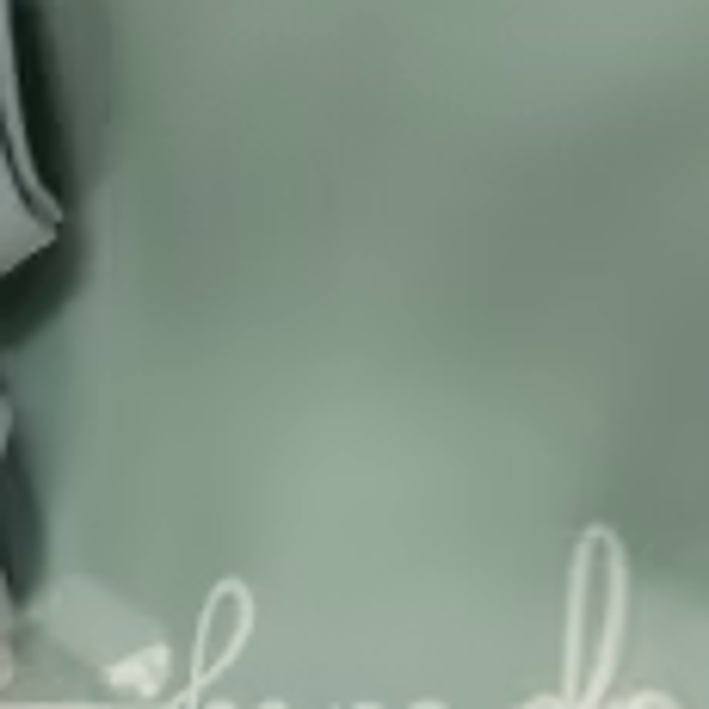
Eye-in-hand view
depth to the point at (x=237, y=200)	21.5 centimetres
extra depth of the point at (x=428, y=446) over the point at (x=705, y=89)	3.9 centimetres
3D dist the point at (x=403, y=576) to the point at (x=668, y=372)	5.7 centimetres
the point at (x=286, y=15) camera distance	20.0 centimetres
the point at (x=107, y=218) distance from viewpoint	23.0 centimetres
